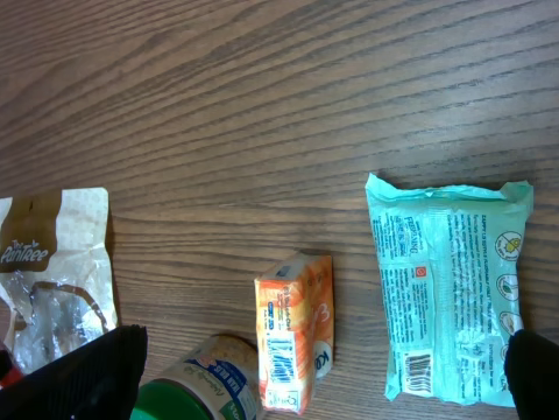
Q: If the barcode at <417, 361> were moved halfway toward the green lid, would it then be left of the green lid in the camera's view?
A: No
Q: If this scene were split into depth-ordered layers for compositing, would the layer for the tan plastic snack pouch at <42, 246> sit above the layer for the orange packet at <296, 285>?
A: No
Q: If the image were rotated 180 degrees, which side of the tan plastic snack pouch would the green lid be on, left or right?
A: Left
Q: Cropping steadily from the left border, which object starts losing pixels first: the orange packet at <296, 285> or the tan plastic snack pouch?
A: The tan plastic snack pouch
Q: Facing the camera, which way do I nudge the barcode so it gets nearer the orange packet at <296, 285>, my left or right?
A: Right
